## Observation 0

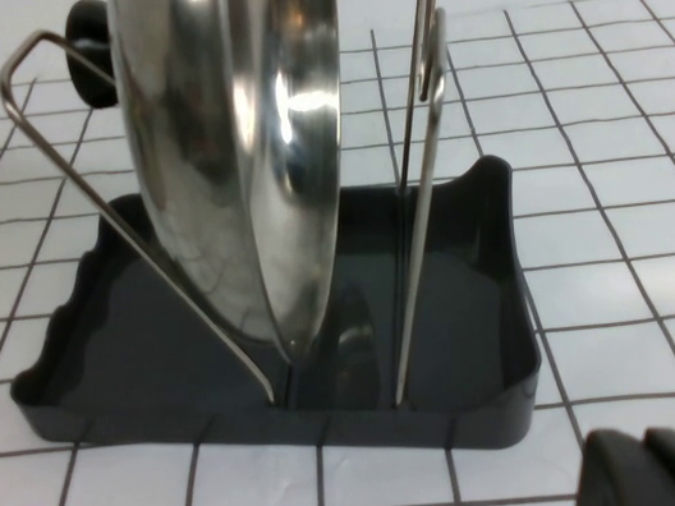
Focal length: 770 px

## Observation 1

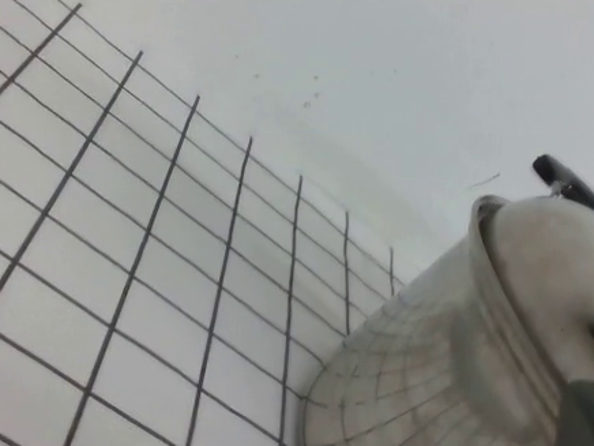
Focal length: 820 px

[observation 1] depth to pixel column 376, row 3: 530 mm
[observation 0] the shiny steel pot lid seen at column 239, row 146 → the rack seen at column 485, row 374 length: 178 mm
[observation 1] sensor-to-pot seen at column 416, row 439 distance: 327 mm
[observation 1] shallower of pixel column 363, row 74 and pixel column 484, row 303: Pixel column 484, row 303
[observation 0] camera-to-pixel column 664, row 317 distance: 350 mm
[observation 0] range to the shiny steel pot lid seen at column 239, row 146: 189 mm
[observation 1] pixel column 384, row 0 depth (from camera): 529 mm
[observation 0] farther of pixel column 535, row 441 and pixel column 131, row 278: Pixel column 131, row 278
